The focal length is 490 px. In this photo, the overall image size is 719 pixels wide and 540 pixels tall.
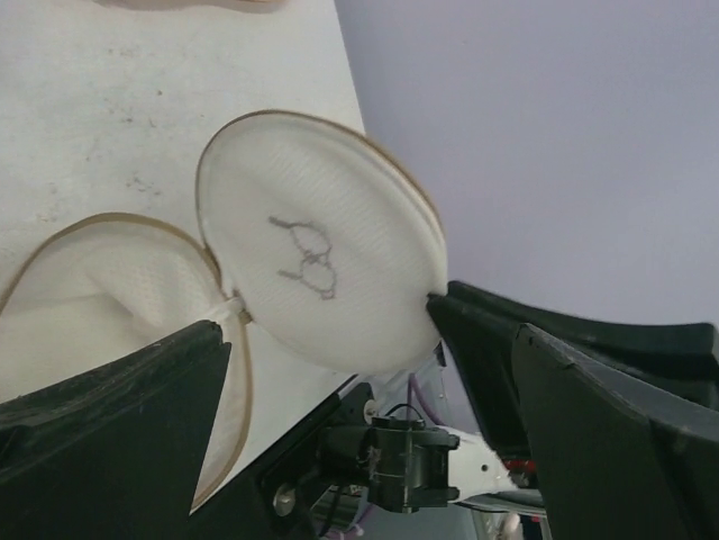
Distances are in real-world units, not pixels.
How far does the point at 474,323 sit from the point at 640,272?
18.94 inches

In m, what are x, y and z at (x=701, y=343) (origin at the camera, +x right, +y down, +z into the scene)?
(0.141, 0.030, 0.192)

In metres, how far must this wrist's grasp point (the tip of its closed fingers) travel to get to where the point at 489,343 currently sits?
0.09

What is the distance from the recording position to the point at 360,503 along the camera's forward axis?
0.57 m

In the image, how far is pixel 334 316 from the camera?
0.920 ft

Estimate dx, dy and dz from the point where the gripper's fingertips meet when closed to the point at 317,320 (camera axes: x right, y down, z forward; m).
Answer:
(-0.027, 0.011, 0.141)

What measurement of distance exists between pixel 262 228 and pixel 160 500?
0.18 meters

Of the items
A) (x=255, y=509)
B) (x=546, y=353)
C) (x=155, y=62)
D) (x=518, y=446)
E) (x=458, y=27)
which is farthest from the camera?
(x=458, y=27)

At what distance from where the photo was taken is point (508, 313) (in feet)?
0.73

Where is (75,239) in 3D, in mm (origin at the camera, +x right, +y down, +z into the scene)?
(-199, -22, 350)

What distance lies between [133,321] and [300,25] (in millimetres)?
399

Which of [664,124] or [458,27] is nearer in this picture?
[664,124]

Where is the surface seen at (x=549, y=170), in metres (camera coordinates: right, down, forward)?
(0.245, -0.127, 0.612)

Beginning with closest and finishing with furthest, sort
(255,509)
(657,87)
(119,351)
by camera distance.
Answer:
(119,351) → (255,509) → (657,87)

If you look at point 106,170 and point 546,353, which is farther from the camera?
point 106,170

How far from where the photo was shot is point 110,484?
0.296 ft

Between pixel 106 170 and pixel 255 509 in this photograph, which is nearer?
pixel 106 170

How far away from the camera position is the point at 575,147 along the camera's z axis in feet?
1.93

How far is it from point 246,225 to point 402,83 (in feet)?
1.58

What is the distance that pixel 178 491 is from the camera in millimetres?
117

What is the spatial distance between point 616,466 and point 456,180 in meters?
0.63

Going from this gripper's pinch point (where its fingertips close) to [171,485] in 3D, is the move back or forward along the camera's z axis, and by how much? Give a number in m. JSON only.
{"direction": "back", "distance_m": 0.036}

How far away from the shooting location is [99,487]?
8.7 centimetres

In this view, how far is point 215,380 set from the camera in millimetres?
141

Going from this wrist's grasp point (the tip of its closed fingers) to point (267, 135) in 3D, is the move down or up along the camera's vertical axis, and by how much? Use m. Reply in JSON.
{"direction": "up", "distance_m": 0.081}

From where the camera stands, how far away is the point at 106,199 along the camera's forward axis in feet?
1.22

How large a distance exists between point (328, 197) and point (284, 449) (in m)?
0.34
